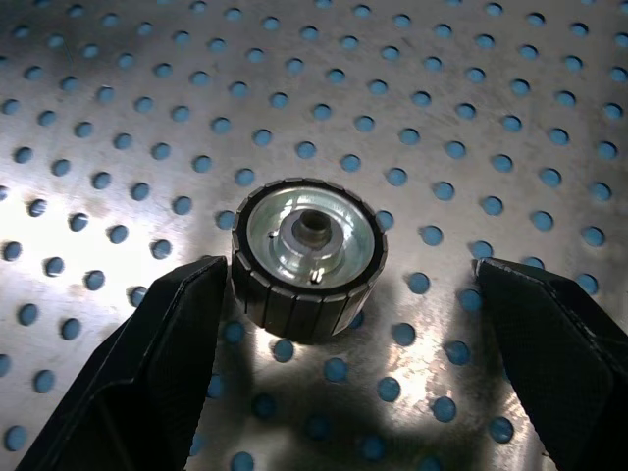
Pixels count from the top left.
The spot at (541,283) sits 8 cm from the camera.
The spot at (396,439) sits 10 cm from the camera.
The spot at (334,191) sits 9 cm from the camera.
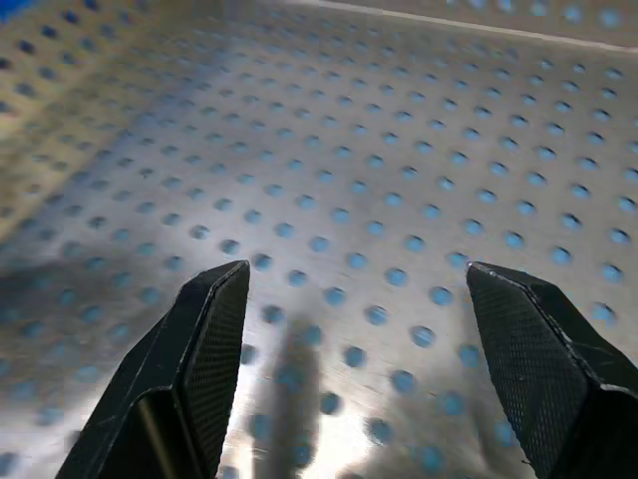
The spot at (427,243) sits 13 cm from the camera.
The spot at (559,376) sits 6 cm from the camera.
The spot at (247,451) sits 11 cm from the camera.
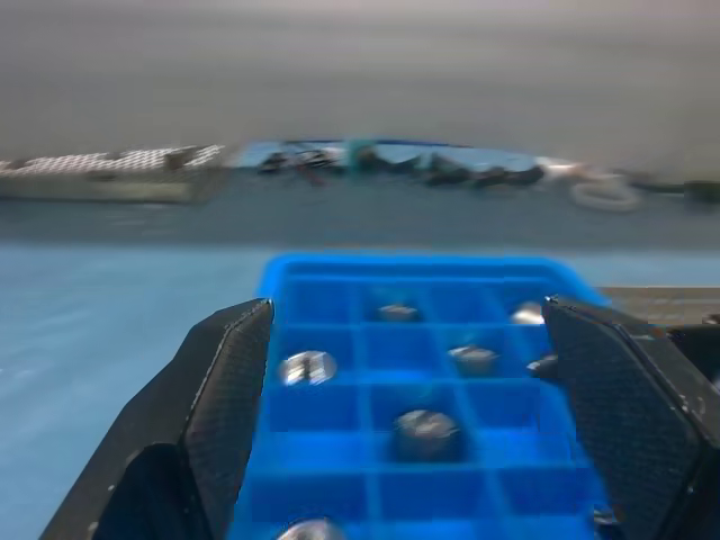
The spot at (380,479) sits 20 cm from the camera.
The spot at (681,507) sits 6 cm from the camera.
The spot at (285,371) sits 28 cm from the camera.
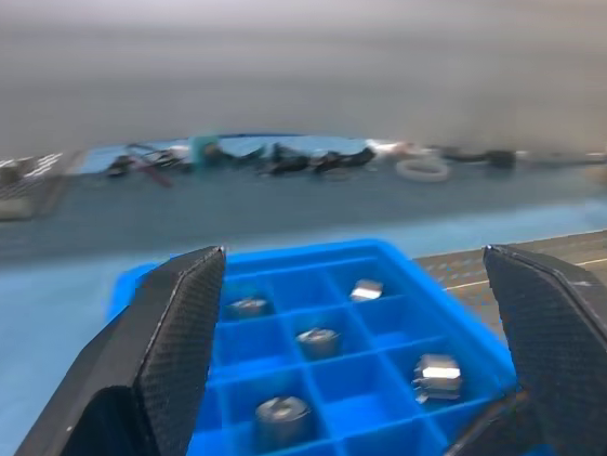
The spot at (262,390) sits 27 cm from the camera.
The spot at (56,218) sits 61 cm from the camera.
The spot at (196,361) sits 8 cm from the camera.
